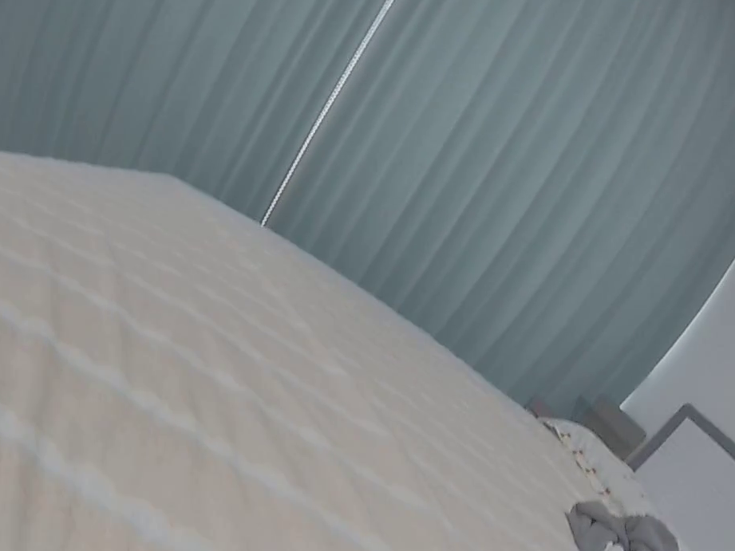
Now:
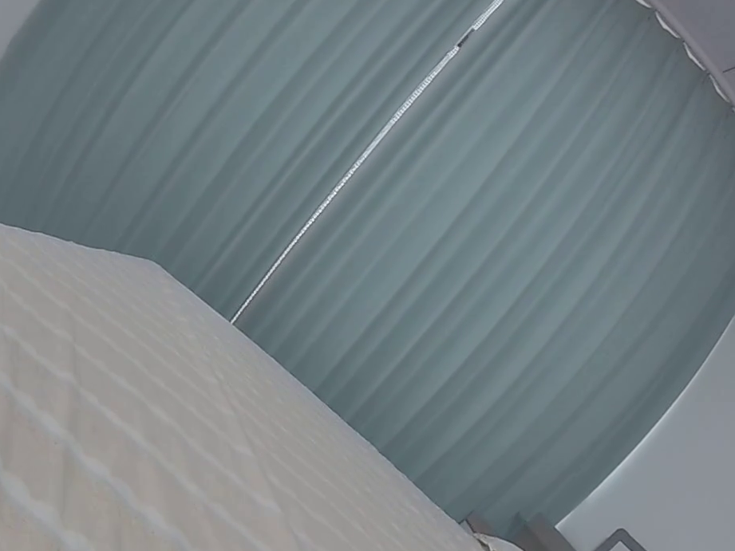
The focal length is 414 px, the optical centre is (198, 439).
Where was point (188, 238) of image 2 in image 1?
[202, 147]
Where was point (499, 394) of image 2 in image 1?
[550, 269]
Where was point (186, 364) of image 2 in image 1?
[225, 255]
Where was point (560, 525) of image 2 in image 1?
[624, 404]
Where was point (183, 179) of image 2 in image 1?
[185, 88]
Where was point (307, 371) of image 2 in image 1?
[347, 265]
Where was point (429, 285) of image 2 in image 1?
[462, 159]
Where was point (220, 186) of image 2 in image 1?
[225, 88]
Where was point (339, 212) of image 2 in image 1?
[355, 95]
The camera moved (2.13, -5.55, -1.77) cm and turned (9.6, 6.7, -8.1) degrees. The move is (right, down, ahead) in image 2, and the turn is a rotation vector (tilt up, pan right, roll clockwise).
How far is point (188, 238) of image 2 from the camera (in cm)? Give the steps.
Same point in image 1: (202, 147)
Lens distortion: too large to triangulate
Estimated depth ≈ 148.0 cm
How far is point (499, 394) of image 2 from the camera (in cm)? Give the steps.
Same point in image 1: (550, 269)
Lens distortion: too large to triangulate
Estimated depth ≈ 139.7 cm
